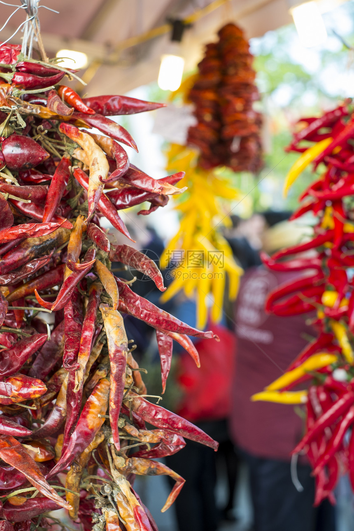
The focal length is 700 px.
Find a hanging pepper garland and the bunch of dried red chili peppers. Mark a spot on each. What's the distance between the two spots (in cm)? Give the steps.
Hanging pepper garland: at (207, 185), depth ≈ 117.1 cm
Bunch of dried red chili peppers: at (227, 105), depth ≈ 109.0 cm
Offset in the image plane ≈ 11.8 cm
Depth offset = 117.1 − 109.0 = 8.1 cm
Straight-line distance = √(offset in the image plane² + depth offset²) = √(11.8² + 8.1²) = 14.3 cm
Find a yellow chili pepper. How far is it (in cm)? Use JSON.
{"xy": [302, 370], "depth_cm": 91.1}
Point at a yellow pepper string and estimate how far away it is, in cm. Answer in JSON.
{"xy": [201, 238], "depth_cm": 107.5}
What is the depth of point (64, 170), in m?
0.635
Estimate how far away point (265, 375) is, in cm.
118.3
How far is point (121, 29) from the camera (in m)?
1.236
